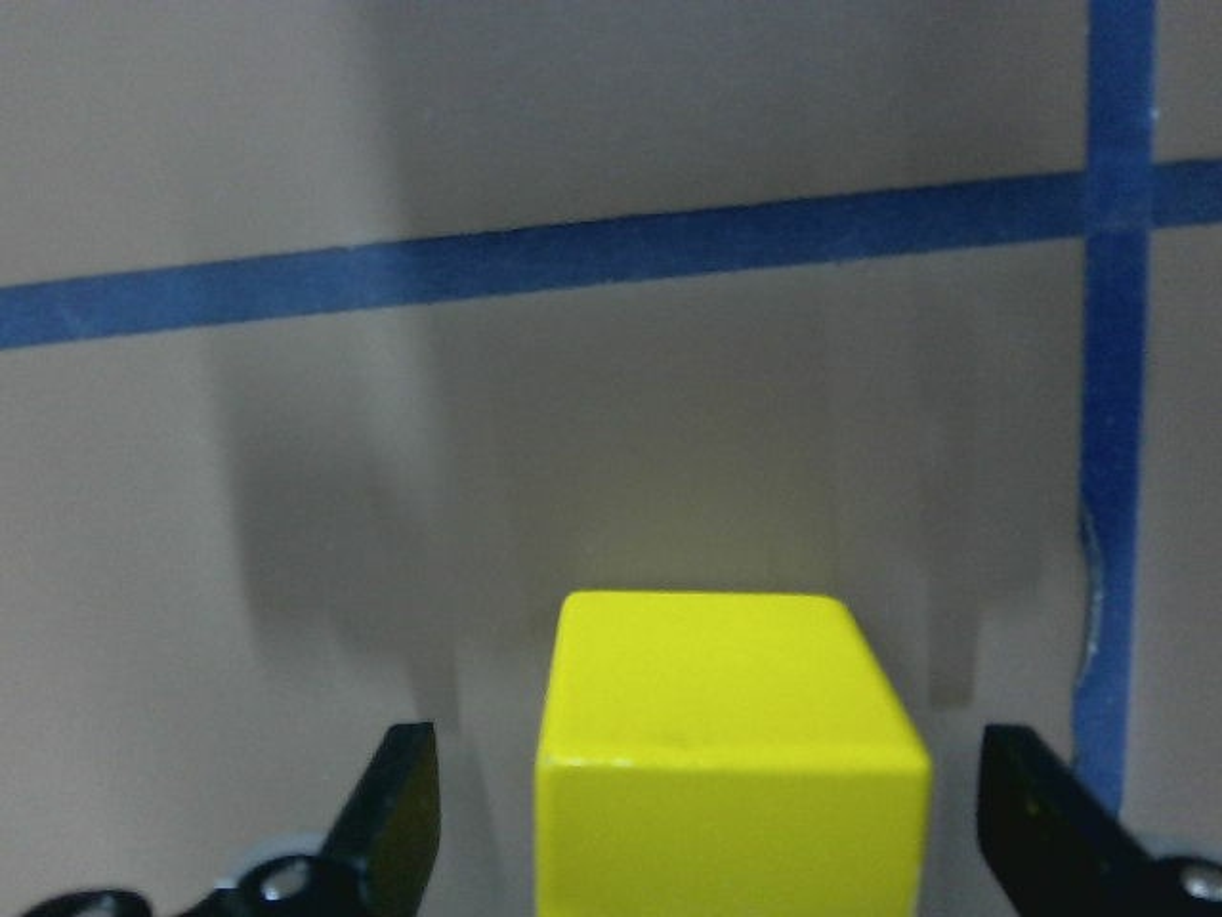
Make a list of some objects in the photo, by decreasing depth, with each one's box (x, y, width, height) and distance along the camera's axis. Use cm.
1. blue tape: [0, 174, 1083, 174]; 15.2 cm
2. blue tape: [1073, 0, 82, 810]; 14.9 cm
3. yellow block: [535, 592, 395, 325]; 12.2 cm

